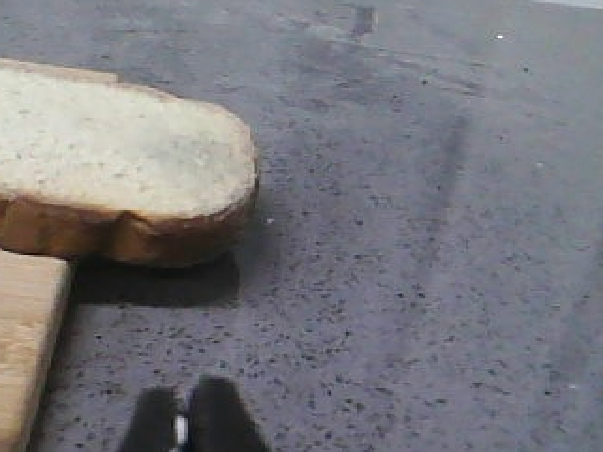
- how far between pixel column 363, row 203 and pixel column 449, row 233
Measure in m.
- 0.035 m.
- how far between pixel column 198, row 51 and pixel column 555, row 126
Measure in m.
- 0.191 m.
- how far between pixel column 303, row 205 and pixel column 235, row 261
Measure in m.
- 0.057 m.
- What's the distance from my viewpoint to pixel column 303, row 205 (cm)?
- 36.2 cm.
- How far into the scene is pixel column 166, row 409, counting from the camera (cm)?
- 10.4 cm.
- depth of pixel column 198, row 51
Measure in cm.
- 51.2 cm.
